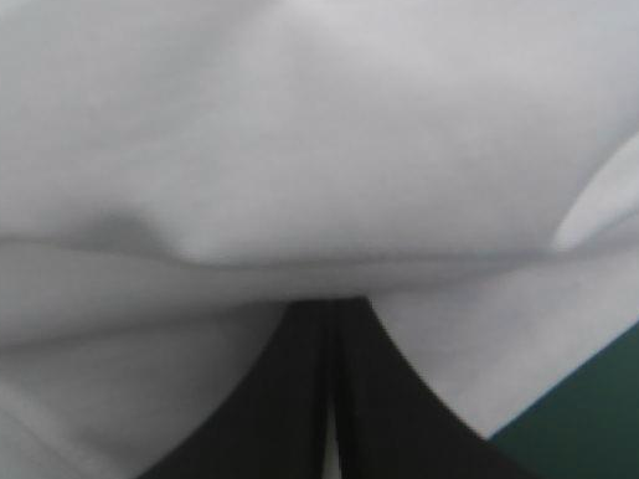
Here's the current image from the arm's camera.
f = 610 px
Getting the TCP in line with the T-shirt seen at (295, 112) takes 0.01 meters left and 0.04 meters up.
